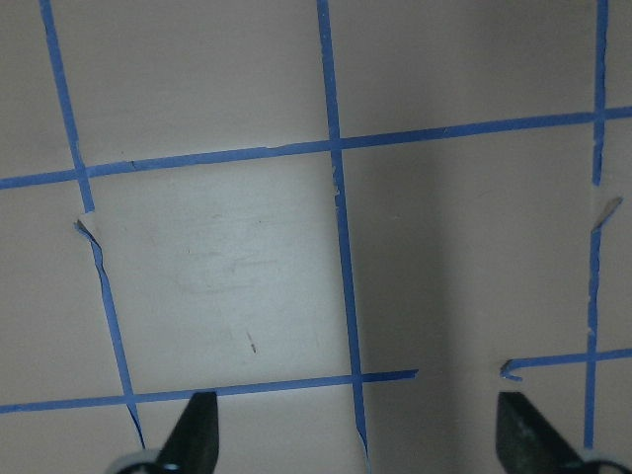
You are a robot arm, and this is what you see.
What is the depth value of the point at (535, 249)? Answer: roughly 45 cm
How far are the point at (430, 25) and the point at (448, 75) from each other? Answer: roughly 5 cm
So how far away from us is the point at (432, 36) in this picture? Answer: roughly 40 cm
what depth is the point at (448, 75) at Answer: roughly 41 cm
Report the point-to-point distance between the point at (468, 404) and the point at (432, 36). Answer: roughly 37 cm
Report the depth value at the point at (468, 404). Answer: roughly 49 cm
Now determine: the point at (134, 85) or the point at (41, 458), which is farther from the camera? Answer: the point at (41, 458)
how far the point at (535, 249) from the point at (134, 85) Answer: roughly 41 cm
